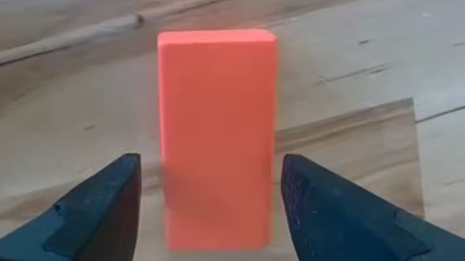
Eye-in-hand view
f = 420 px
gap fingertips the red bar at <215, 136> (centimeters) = 1
